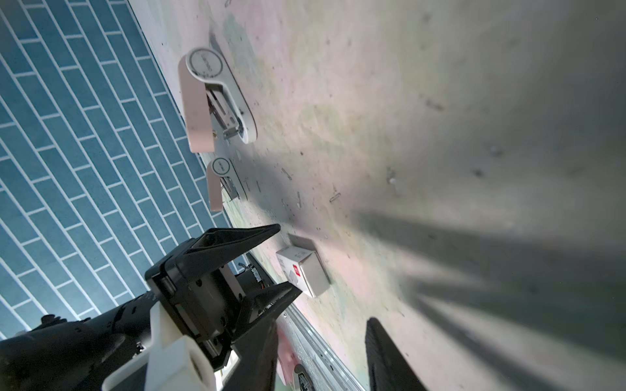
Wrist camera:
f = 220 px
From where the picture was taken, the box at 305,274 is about 161 mm away.
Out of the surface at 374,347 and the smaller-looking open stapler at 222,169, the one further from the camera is the smaller-looking open stapler at 222,169.
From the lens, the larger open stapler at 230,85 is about 159 mm away.
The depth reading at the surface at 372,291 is 118 mm.
